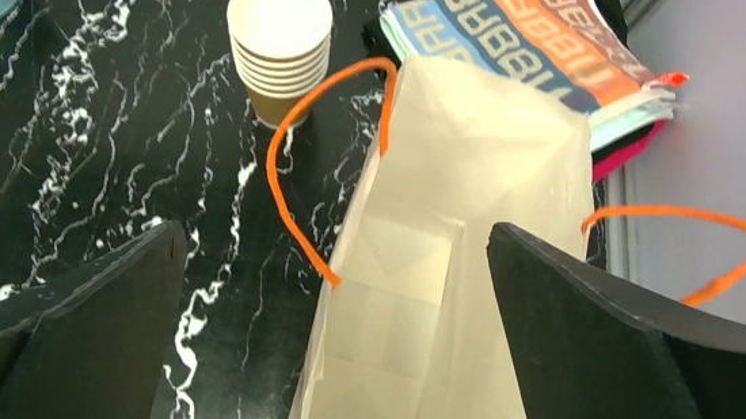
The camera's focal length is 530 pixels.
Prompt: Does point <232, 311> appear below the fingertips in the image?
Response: yes

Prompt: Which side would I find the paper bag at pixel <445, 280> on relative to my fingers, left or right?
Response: right

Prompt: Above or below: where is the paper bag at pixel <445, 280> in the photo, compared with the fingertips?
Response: below

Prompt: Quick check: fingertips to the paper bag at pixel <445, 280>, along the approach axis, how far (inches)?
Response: 6.6 inches

